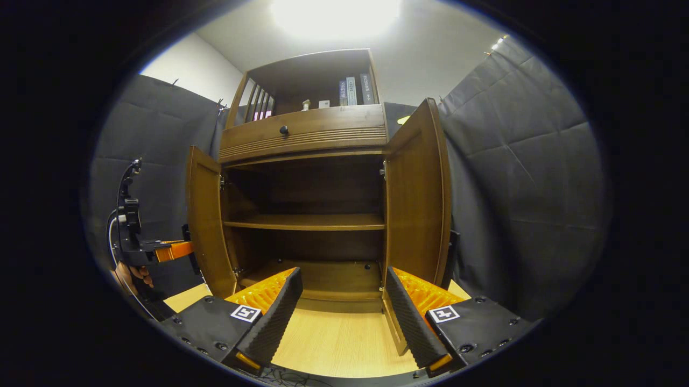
the surface at x=432, y=281-the surface at x=261, y=160 closer to camera:
the surface at x=432, y=281
lens-to-surface at x=468, y=195 distance:
81.5 cm
distance between the surface at x=261, y=185 and the surface at x=385, y=127:
59.9 cm
the surface at x=385, y=127 vs the surface at x=352, y=308 closest:
the surface at x=385, y=127
